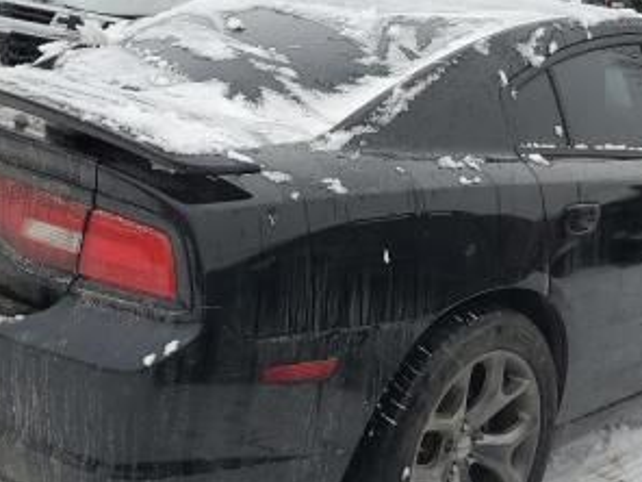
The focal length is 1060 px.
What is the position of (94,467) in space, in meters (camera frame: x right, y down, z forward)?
(-0.46, 0.46, 2.17)

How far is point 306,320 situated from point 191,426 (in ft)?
1.10

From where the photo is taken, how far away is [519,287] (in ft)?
9.19

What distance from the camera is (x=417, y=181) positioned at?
8.41ft

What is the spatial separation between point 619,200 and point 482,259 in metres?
0.67

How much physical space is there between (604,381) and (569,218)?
62 centimetres

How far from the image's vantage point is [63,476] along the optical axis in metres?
2.21

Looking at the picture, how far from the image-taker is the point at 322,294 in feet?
7.61

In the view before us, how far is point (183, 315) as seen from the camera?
84.2 inches

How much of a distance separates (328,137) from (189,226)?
0.57m

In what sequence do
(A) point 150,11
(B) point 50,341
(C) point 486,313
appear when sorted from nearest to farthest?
(B) point 50,341 → (C) point 486,313 → (A) point 150,11

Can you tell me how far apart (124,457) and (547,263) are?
51.0 inches

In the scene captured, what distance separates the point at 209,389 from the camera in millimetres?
2176

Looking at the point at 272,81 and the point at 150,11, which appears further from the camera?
the point at 150,11

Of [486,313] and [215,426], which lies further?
[486,313]

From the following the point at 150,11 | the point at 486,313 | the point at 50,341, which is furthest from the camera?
the point at 150,11

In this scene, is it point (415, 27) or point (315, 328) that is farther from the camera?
point (415, 27)

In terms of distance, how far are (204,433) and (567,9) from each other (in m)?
1.96

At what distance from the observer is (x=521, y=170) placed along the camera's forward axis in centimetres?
285

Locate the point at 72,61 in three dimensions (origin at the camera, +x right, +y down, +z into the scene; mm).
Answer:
(-780, -562, 3407)

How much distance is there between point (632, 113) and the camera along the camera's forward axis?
11.1ft

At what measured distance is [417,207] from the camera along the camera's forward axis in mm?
2526

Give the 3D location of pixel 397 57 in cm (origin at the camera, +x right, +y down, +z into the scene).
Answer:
(21, -50, 295)
